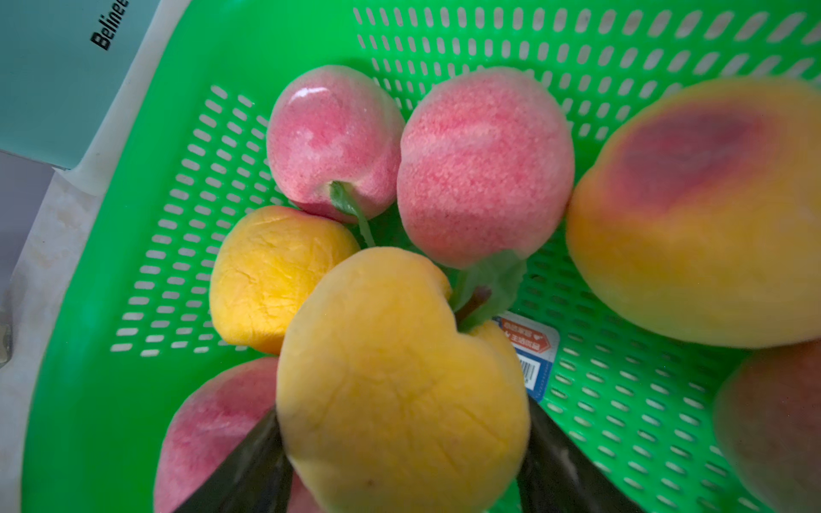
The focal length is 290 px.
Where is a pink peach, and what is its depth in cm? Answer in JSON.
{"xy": [485, 169], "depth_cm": 9.7}
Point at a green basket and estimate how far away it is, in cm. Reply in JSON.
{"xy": [138, 348], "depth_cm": 14.3}
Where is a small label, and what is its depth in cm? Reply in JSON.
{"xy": [534, 339], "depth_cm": 14.4}
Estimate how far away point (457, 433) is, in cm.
6.8
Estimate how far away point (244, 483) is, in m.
0.07
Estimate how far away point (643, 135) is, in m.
0.09
